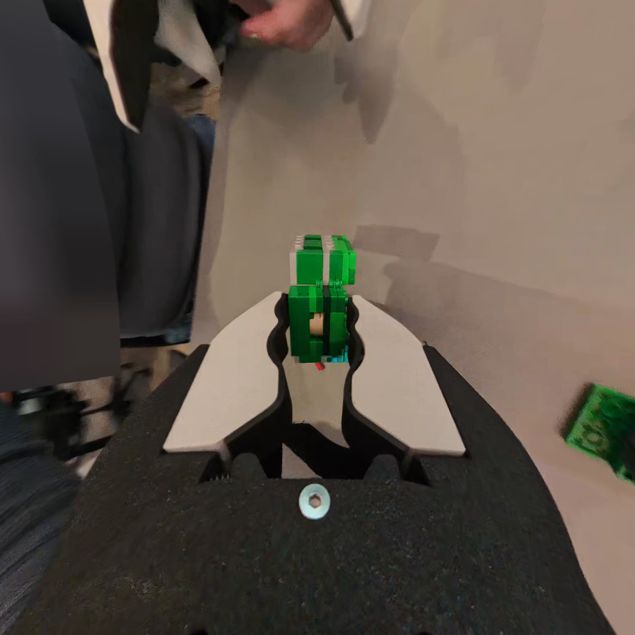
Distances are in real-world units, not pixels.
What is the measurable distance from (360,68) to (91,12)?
6.59 inches

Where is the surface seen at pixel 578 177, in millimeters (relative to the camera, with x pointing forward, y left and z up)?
(130, -127, 68)

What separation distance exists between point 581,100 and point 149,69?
19.9 centimetres

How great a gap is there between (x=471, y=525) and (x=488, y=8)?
0.799 ft

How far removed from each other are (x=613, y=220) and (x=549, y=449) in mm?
116

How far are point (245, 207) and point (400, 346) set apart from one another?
0.250 metres

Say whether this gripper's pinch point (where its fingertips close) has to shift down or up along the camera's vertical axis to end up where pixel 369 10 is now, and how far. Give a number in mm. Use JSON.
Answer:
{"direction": "up", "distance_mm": 212}

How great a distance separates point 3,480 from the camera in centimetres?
18.7

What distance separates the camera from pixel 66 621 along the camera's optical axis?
0.037 meters

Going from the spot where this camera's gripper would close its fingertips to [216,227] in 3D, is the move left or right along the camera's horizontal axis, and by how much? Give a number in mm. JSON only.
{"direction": "left", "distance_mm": 118}

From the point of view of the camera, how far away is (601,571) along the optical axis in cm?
12.8

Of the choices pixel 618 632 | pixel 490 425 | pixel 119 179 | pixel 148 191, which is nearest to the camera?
pixel 490 425

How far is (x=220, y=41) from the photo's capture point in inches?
10.13

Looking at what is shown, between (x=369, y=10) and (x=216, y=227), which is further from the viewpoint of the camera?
(x=216, y=227)

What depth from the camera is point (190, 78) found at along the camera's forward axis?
4.644ft

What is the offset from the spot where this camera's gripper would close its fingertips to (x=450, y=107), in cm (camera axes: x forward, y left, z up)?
(1.9, -8.1, 11.8)

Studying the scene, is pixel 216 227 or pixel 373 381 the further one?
pixel 216 227

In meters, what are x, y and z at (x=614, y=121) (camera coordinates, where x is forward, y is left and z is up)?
(0.122, -0.136, 0.090)

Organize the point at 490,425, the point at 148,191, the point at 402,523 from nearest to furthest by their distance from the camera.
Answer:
the point at 402,523
the point at 490,425
the point at 148,191

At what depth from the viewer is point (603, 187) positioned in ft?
0.410

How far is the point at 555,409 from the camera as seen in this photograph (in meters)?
0.137

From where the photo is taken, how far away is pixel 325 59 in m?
0.215

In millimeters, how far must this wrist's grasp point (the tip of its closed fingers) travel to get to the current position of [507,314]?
106

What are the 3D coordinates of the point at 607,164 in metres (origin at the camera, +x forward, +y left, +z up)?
(0.124, -0.135, 0.071)

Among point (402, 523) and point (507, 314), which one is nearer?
point (402, 523)

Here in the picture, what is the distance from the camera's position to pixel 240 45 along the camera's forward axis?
0.277 metres

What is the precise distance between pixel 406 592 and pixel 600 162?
0.611ft
